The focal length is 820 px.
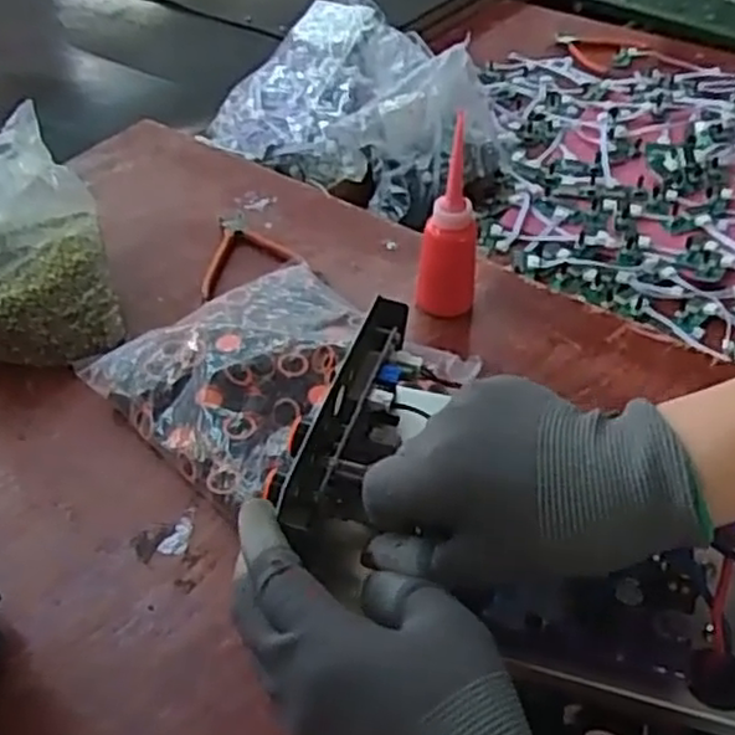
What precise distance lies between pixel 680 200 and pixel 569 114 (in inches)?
9.16

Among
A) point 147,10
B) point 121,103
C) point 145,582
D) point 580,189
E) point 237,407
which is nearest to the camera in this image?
point 145,582

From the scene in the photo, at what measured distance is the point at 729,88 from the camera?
1.171 metres

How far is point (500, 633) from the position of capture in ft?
1.104

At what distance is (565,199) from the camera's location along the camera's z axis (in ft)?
3.199

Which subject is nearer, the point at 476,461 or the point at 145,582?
the point at 476,461

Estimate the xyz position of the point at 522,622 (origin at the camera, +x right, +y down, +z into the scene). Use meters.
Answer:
(0.064, 0.107, 0.338)

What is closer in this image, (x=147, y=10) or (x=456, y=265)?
(x=456, y=265)

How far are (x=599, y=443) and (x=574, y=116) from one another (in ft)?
2.988

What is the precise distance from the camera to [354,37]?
1.014 metres

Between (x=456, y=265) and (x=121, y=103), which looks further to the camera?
(x=121, y=103)

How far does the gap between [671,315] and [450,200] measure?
1.014 feet

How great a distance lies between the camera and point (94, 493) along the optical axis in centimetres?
56.4

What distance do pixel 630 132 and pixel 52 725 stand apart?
95.4cm

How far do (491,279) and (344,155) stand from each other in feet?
1.050

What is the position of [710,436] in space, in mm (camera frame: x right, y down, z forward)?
(125, 25, 302)

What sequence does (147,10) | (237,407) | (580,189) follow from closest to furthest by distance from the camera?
(237,407) → (580,189) → (147,10)

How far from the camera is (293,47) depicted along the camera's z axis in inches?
41.04

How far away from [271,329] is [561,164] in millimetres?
563

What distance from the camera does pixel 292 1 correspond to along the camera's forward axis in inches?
52.00

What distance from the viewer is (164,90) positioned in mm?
1128

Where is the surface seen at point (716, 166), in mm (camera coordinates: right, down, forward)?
(414, -236, 1006)

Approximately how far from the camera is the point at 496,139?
3.419 ft
